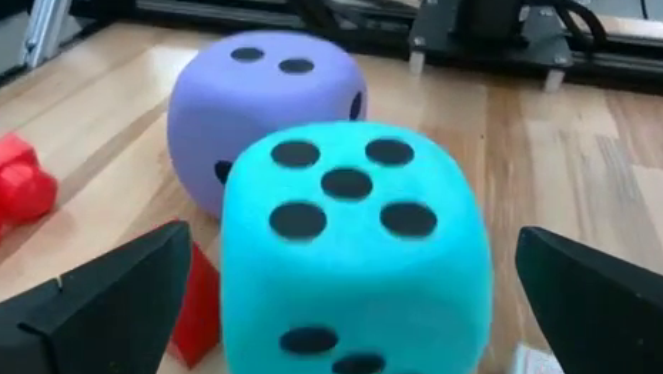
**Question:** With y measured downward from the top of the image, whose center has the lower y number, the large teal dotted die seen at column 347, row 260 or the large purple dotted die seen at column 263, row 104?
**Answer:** the large purple dotted die

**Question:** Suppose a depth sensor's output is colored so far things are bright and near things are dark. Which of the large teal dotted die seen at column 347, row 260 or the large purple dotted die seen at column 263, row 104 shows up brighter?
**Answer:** the large purple dotted die

